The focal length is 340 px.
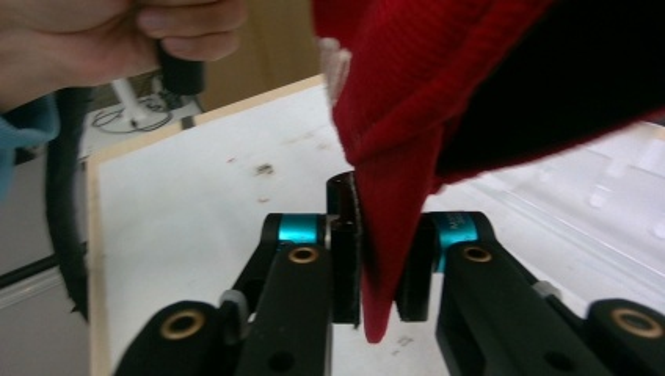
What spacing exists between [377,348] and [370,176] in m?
0.162

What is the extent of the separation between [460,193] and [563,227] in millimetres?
82

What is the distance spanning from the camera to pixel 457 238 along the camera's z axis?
83mm

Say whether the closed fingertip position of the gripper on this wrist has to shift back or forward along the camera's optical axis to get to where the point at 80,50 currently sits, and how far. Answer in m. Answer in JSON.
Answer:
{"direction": "forward", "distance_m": 0.042}

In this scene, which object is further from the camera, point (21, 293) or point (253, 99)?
point (21, 293)

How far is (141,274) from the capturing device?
0.926ft

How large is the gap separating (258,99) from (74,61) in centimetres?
44.6

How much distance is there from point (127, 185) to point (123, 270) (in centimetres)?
13.9

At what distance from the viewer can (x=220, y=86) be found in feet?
5.861

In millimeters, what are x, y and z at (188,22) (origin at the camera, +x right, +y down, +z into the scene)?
(-65, -76, 155)

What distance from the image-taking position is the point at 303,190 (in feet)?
1.127

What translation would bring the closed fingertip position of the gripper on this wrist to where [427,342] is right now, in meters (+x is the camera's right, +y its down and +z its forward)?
(0.050, 0.086, 0.095)

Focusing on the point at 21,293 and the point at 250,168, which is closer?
the point at 250,168

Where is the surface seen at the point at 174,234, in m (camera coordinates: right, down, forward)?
(-0.146, 0.043, 0.316)

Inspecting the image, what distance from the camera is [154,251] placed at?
11.91 inches

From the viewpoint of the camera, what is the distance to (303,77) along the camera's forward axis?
195.6cm

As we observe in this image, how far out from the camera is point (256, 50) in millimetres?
1763

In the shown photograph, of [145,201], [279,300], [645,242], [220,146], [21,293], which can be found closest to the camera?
[279,300]

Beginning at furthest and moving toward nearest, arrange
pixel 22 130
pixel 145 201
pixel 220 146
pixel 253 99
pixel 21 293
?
pixel 21 293 > pixel 253 99 > pixel 220 146 > pixel 145 201 > pixel 22 130

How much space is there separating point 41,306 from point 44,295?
1.86 inches

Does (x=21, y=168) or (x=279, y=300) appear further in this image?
(x=21, y=168)

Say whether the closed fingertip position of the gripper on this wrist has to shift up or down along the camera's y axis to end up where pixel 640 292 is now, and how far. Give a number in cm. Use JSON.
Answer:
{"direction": "down", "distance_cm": 5.7}

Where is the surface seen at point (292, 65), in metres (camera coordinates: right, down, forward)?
(-0.217, -0.690, 1.896)

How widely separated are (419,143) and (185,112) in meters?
2.077

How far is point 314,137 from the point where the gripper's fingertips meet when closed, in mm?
326

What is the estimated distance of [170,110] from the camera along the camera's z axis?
1.962 m

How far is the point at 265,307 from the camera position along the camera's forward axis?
0.057m
